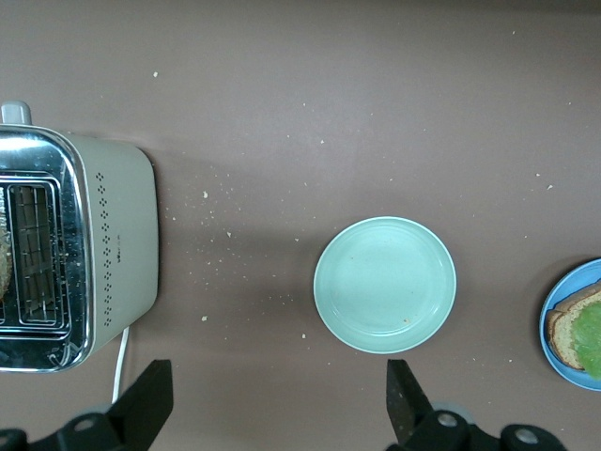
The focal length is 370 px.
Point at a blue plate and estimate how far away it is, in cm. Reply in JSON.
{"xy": [385, 284], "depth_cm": 52.1}
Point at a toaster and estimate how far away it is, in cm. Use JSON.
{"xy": [80, 221], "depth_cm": 34.5}
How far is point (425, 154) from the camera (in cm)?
49.9
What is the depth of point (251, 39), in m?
0.484
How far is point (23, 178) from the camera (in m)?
0.336
